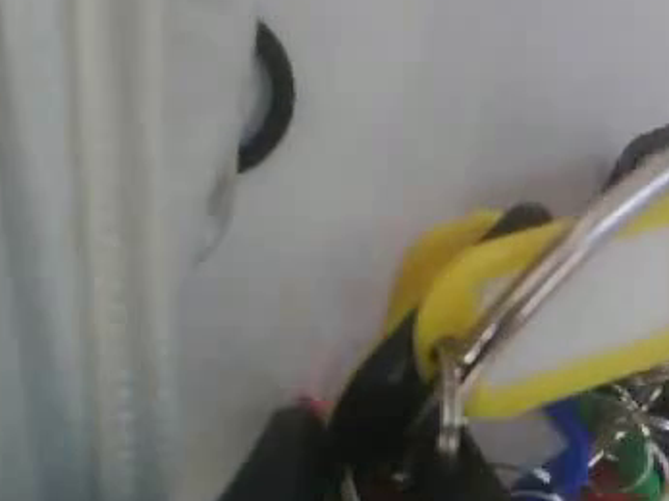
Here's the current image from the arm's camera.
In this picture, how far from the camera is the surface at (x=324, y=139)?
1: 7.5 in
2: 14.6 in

1

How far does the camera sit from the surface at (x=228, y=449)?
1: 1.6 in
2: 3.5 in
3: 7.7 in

3

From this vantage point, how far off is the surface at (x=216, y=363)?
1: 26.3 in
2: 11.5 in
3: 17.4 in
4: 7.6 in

4

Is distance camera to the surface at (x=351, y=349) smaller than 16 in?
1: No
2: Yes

2

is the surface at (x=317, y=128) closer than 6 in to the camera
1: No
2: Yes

1

